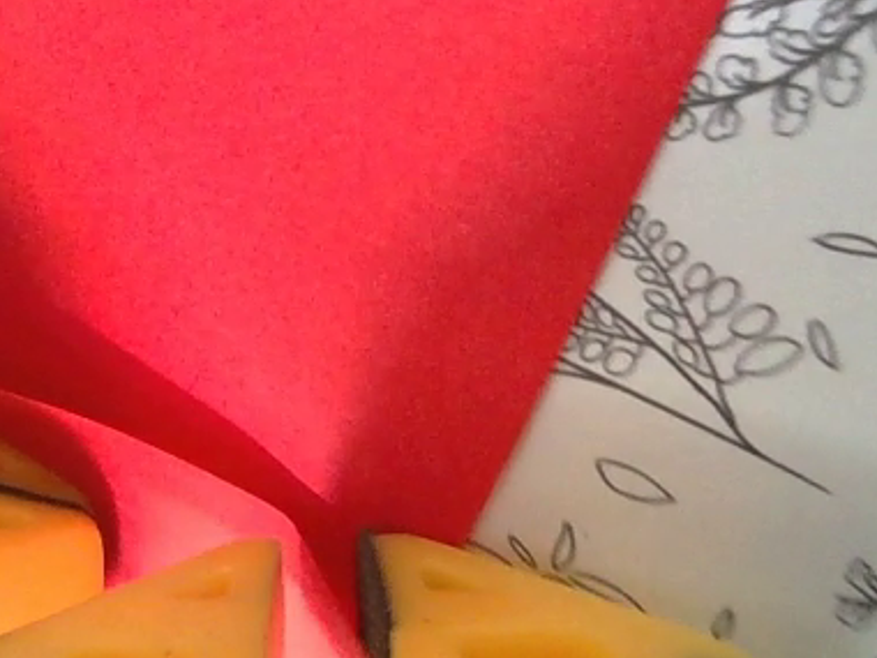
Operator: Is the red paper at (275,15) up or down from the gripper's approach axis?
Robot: Go up.
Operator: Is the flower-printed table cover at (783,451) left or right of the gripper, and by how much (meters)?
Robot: 0.036 m to the right, roughly.
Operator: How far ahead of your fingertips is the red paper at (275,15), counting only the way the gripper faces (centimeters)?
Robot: About 1.6 cm, forward only.
